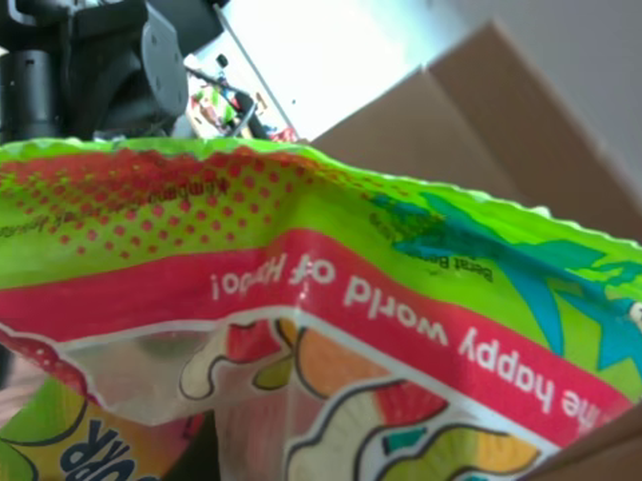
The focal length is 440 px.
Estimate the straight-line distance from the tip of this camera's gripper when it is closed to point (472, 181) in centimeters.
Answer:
76.5

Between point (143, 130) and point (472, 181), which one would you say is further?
point (472, 181)

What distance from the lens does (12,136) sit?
0.811ft

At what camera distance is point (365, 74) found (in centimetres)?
242.9

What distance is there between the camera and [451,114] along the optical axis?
808 millimetres

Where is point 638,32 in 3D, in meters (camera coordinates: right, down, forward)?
(1.468, -0.969, 2.167)

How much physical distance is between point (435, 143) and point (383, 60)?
1807 millimetres

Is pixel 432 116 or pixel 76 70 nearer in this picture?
pixel 76 70

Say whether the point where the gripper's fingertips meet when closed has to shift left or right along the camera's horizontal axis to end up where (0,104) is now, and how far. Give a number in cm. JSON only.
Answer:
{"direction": "left", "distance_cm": 19.3}

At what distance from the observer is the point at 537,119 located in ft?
2.56

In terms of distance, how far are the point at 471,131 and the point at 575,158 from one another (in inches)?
6.69

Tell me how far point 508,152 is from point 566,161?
89 millimetres

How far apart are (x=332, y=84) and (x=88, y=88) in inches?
92.19

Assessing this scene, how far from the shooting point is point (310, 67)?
8.075 ft

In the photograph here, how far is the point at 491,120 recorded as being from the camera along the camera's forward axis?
795mm

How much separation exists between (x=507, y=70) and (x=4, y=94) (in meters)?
0.78

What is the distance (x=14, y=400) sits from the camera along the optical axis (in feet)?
1.30

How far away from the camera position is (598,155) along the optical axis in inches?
29.77

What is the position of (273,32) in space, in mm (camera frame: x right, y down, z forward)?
(-278, -1205, 2485)

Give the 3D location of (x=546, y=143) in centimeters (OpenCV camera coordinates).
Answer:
(38.0, -16.5, 77.5)

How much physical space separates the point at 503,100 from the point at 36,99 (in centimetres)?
74.9

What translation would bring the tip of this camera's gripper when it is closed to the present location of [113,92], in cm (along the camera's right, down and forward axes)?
(-11.5, -12.4, 15.5)

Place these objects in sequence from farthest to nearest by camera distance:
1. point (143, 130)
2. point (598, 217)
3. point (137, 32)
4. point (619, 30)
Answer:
point (619, 30)
point (598, 217)
point (143, 130)
point (137, 32)

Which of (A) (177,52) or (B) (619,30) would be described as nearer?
(A) (177,52)

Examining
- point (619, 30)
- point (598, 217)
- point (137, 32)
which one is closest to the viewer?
point (137, 32)

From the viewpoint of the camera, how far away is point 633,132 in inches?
86.59
